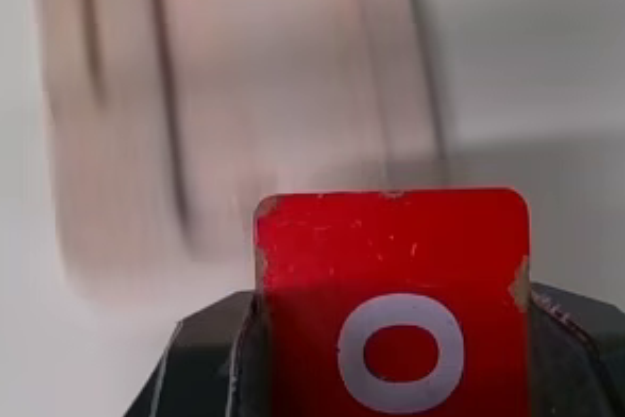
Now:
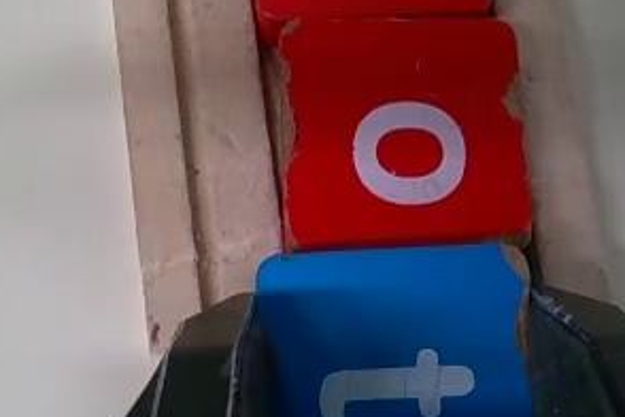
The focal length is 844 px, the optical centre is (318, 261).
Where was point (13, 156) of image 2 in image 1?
[0, 55]
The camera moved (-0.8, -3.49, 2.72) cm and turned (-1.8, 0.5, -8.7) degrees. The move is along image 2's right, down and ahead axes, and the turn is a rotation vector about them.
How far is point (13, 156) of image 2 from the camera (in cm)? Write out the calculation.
Same point in image 1: (0, 55)
Lens distortion: small
Corrected for the turn = (0, 55) rotated by (1.8, -0.5, 8.7) degrees = (26, -21)
Disparity in y = -21 - 156 = -177 px
Pixels from centre = -21 - 261 = -282 px
Depth = (focal length * move down - pixels from centre * move ahead) / disparity = (844 * (-3.49) - (-282) * 2.72) / (-177) = (-2945.56 - (-767.04)) / (-177) = -2178.52 / (-177) = 12.3 cm
